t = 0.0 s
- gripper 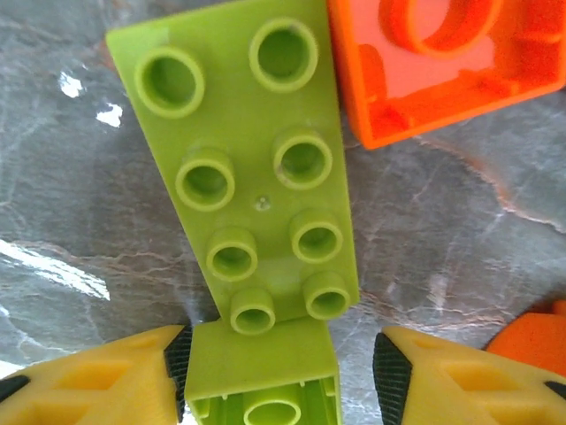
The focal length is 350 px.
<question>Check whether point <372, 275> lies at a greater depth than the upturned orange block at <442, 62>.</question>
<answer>Yep.</answer>
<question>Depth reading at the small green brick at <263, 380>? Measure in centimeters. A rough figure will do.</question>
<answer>8 cm.</answer>
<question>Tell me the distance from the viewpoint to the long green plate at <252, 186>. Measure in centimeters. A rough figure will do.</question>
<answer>6 cm.</answer>
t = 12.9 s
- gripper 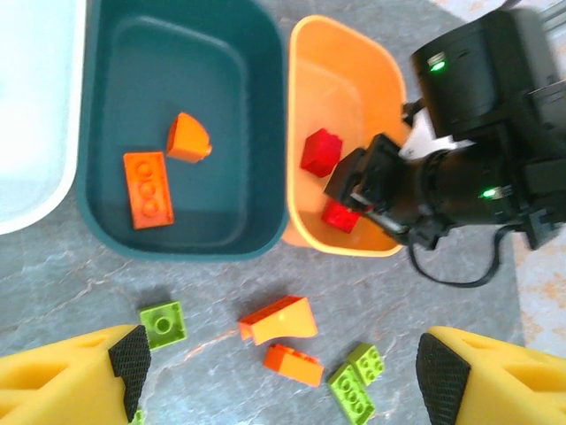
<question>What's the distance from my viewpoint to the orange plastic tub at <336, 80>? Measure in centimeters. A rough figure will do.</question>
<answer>44 cm.</answer>
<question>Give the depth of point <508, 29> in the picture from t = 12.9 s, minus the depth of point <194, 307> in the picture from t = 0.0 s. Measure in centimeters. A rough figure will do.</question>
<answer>10 cm.</answer>
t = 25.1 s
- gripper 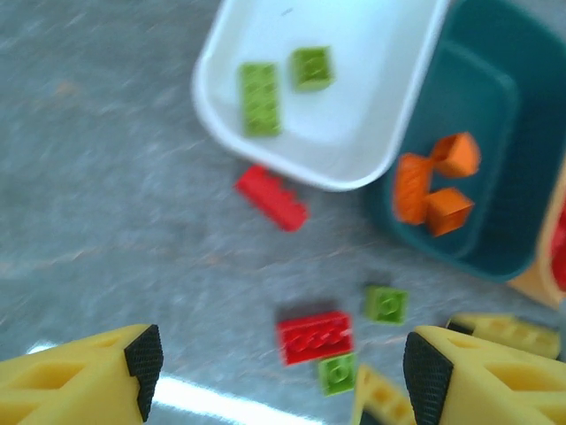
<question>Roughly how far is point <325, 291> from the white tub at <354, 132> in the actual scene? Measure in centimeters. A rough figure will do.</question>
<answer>15 cm.</answer>
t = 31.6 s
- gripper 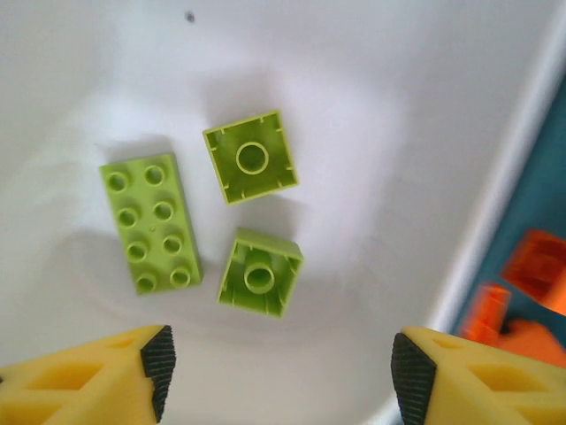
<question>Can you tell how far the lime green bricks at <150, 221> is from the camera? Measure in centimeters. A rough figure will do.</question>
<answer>15 cm.</answer>
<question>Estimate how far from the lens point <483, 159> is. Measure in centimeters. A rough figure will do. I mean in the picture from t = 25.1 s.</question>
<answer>38 cm.</answer>
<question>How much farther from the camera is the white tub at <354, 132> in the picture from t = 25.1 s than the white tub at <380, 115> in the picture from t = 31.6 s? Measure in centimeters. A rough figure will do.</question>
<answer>17 cm.</answer>
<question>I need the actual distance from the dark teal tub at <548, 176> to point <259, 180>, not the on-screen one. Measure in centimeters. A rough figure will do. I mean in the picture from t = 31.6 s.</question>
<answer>15 cm.</answer>
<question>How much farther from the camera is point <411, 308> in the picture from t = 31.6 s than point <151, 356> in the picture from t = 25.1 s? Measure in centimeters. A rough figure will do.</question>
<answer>4 cm.</answer>
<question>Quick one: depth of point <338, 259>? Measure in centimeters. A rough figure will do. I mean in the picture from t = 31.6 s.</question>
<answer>18 cm.</answer>
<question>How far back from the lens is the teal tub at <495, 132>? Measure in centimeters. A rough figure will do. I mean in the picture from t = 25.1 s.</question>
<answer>38 cm.</answer>
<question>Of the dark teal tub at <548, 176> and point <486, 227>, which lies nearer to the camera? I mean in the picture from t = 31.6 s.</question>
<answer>Point <486, 227>.</answer>
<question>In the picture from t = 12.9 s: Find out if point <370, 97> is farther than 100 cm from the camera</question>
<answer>Nope.</answer>
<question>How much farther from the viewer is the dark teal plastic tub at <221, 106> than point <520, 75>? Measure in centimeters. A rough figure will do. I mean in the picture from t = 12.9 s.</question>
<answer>17 cm.</answer>
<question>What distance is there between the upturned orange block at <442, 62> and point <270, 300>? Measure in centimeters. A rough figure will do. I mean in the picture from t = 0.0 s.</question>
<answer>6 cm.</answer>
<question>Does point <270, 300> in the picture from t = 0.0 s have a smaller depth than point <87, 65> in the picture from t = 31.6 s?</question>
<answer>Yep.</answer>
